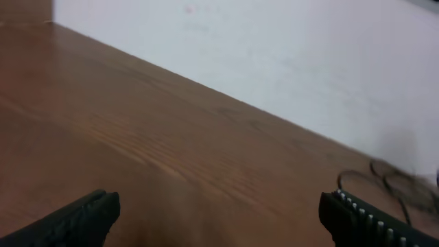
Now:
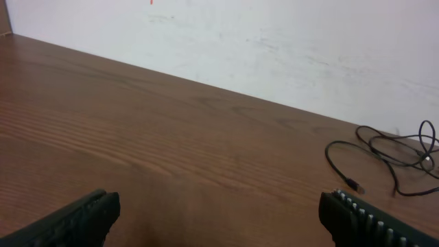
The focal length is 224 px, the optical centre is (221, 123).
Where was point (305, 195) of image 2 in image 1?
[313, 222]
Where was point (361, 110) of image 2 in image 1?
[378, 143]
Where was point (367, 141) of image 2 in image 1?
[381, 175]
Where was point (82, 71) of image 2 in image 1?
[112, 66]
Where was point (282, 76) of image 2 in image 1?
[302, 98]
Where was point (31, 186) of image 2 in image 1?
[55, 170]
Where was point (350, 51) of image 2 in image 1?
[374, 82]
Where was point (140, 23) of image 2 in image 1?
[173, 28]
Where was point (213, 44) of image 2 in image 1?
[240, 57]
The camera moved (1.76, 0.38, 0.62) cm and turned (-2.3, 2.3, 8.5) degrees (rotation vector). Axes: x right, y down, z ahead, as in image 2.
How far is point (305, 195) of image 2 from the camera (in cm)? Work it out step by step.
Match in image 1: (313, 222)
Lens distortion: small
Corrected for the turn = (313, 222) rotated by (2.3, -2.3, -8.5) degrees = (314, 196)
Parallax in x = 314 − 305 = 9 px, too small to triangulate
Depth by eye ≈ 35.1 cm
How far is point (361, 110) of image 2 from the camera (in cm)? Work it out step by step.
Match in image 1: (378, 143)
Lens distortion: small
Corrected for the turn = (378, 143) rotated by (2.3, -2.3, -8.5) degrees = (365, 111)
Parallax in x = 365 − 361 = 4 px, too small to triangulate
Depth by eye ≈ 62.9 cm
